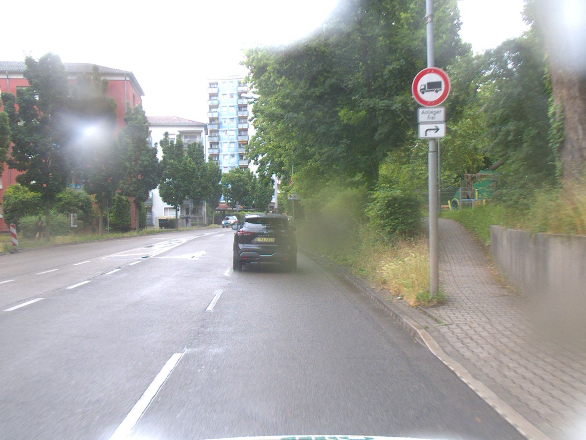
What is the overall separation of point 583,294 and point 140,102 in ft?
214

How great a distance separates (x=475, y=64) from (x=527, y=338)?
624 centimetres

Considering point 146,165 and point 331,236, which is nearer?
point 331,236

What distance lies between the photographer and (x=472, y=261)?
42.2 ft

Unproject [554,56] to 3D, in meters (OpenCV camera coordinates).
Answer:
(4.12, -2.45, 9.27)

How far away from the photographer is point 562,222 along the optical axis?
8.40 meters

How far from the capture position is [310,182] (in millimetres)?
35298

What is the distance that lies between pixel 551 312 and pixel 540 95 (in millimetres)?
4519

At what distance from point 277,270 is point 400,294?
19.6ft

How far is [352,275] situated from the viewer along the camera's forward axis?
1506 cm

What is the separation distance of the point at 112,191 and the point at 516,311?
40597 millimetres

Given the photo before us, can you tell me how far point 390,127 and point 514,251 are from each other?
313 inches

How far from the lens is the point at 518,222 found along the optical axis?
10620 mm

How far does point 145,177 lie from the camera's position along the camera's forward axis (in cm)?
5448

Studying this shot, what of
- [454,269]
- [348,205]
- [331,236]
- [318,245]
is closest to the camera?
[454,269]

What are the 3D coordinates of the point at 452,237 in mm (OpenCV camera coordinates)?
(4435, 467, 16377)

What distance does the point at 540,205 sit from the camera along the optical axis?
998cm

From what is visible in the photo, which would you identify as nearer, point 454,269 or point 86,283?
point 454,269

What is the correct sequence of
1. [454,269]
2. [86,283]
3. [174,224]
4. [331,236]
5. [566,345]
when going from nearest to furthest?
[566,345]
[454,269]
[86,283]
[331,236]
[174,224]

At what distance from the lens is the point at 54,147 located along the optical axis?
1344 inches

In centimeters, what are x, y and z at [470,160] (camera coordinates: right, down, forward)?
(1719, -547, 5708)

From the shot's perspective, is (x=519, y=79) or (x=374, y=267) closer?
(x=519, y=79)

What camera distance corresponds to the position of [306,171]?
34.5m
